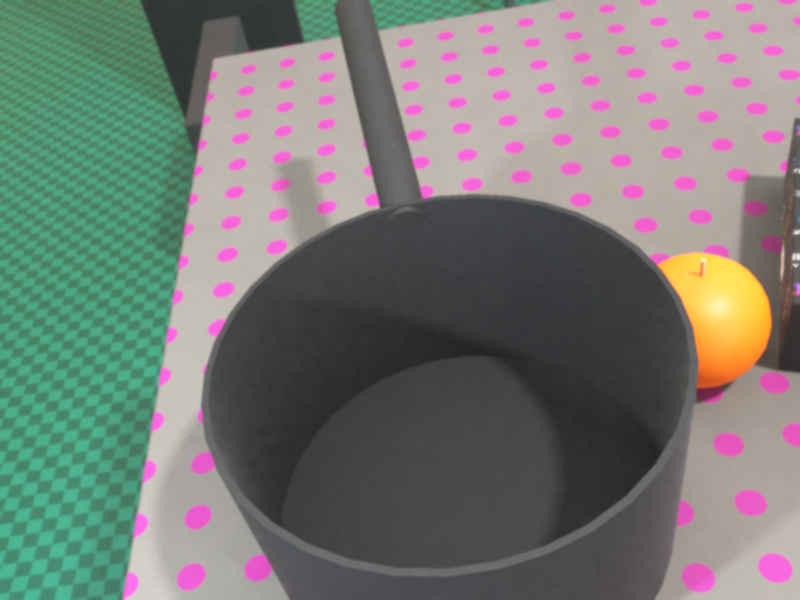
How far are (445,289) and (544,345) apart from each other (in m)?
0.06

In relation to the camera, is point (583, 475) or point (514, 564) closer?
point (514, 564)

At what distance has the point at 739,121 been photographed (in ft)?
2.10

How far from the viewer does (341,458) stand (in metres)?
0.49

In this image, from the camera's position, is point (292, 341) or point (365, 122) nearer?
point (292, 341)

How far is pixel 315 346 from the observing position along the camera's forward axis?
475 millimetres

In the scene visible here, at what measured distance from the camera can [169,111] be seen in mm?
2314

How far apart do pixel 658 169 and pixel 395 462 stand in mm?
279

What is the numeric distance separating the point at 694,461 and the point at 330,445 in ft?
0.61

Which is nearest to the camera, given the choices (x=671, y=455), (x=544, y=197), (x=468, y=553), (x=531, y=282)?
(x=671, y=455)

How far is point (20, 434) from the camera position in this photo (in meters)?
1.63

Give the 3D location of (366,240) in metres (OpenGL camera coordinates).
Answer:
(-0.016, 0.029, -0.457)

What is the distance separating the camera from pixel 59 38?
269.0cm

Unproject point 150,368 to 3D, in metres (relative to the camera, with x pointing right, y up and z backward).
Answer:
(-0.453, -0.124, -1.698)

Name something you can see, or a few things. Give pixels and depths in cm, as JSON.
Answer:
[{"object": "pot", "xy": [454, 393], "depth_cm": 50.6}]

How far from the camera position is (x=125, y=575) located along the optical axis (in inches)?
55.14

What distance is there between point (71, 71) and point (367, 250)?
2.33 m

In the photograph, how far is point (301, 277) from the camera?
44.6 cm
